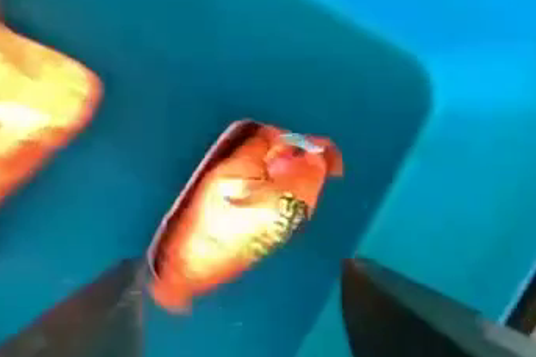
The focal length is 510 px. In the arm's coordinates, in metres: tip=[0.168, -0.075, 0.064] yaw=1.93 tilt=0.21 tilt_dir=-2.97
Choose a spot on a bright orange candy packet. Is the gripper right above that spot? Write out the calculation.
Bright orange candy packet: pixel (246, 204)
Spot straight below the gripper: (230, 223)
Gap right in the image ≈ 0.005 m
Gap up in the image ≈ 0.005 m
Image right, in the arm's axes = (cos(yaw), sin(yaw)) = (cos(1.93), sin(1.93)) = (-0.352, 0.936)
Image up, in the arm's axes = (-sin(yaw), cos(yaw)) = (-0.936, -0.352)
Move = gap right · image right + gap up · image up = 0.005 · (-0.352, 0.936) + 0.005 · (-0.936, -0.352) = (-0.006, 0.003) m
New position = tip + move = (0.168, -0.075) + (-0.006, 0.003) = (0.162, -0.072) m
Length of the move = √((-0.006)² + 0.003²) = 0.007 m
Lined up (within 0.02 m)? 0.007 < 0.02, so yes
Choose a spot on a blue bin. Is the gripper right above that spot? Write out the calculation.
Blue bin: pixel (336, 22)
Spot straight below the gripper: (230, 223)
Gap right in the image ≈ 0.038 m
Gap up in the image ≈ 0.065 m
Image right, in the arm's axes = (cos(yaw), sin(yaw)) = (cos(1.93), sin(1.93)) = (-0.352, 0.936)
Image up, in the arm's axes = (-sin(yaw), cos(yaw)) = (-0.936, -0.352)
Move = gap right · image right + gap up · image up = 0.038 · (-0.352, 0.936) + 0.065 · (-0.936, -0.352) = (-0.074, 0.013) m
New position = tip + move = (0.168, -0.075) + (-0.074, 0.013) = (0.094, -0.062) m
Length of the move = √((-0.074)² + 0.013²) = 0.075 m
Lined up (within 0.02 m)? 0.075 ≥ 0.02, so no
